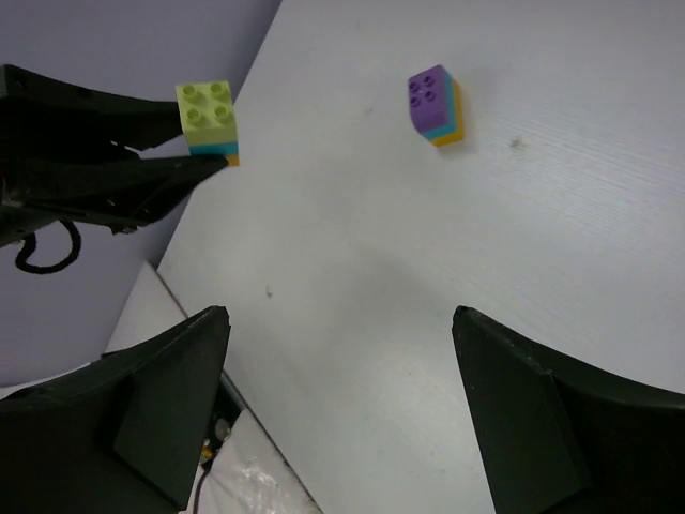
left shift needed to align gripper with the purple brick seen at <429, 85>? No.
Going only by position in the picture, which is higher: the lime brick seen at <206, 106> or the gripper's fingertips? The lime brick seen at <206, 106> is higher in the picture.
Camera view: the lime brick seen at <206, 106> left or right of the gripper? Left, judging by the image.
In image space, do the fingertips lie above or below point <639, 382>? The fingertips appear above point <639, 382> in the picture.
